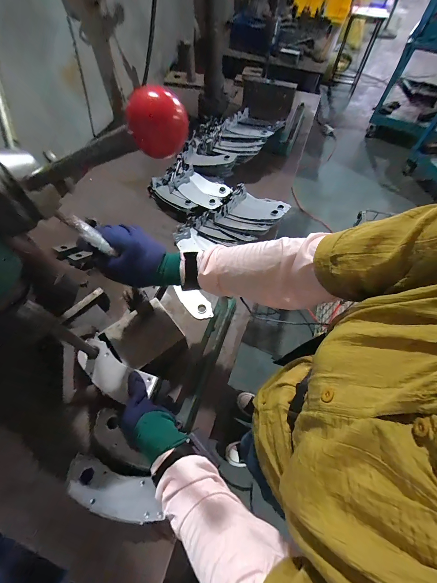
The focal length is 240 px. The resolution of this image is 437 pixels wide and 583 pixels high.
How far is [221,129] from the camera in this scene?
35.72 inches

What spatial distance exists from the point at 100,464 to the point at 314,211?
2.06 meters

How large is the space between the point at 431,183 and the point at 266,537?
2.54m

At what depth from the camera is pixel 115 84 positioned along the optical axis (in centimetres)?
139.6

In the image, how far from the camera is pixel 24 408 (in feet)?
1.92

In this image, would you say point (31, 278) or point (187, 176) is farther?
point (187, 176)

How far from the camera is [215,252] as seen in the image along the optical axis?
394mm

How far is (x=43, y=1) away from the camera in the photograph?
0.93 metres

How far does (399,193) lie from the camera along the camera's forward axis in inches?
77.20

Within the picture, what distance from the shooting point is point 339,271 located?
283 millimetres

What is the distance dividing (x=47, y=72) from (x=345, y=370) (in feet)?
4.95

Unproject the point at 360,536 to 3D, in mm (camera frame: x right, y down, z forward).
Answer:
(98, 169, 168)

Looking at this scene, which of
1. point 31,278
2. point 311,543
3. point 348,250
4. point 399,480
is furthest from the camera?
point 31,278

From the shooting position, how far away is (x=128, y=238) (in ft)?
1.23

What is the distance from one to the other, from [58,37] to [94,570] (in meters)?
1.74

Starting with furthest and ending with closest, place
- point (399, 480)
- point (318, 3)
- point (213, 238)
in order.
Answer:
point (318, 3), point (213, 238), point (399, 480)

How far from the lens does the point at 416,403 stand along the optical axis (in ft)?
0.58

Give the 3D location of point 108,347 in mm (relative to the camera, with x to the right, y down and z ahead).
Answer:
(-217, 112, 482)

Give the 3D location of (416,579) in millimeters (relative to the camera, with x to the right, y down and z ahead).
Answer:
(111, 161, 136)

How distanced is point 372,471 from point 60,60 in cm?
164.0

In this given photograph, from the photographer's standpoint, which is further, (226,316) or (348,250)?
(226,316)

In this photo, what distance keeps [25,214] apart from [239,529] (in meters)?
0.41
